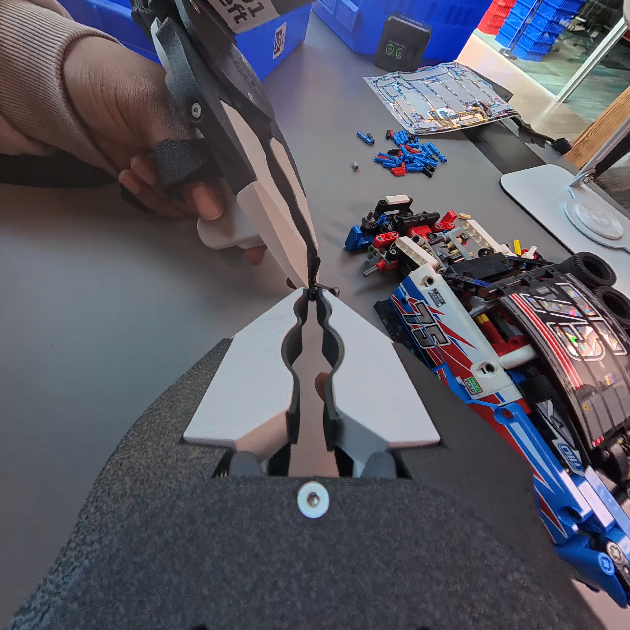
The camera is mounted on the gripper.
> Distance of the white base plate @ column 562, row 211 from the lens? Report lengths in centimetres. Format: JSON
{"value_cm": 34.2}
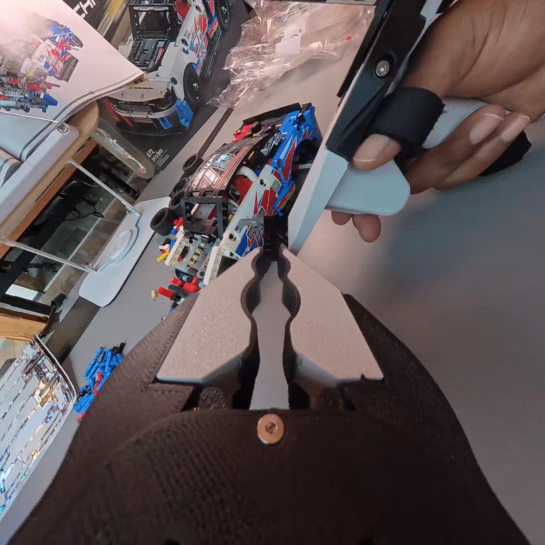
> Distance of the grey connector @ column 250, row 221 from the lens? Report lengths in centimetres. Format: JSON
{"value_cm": 21.5}
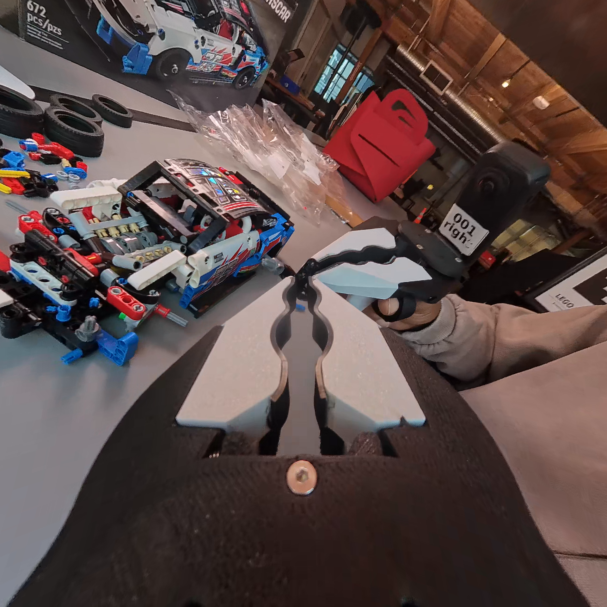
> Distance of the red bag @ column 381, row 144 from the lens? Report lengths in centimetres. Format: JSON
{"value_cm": 88.4}
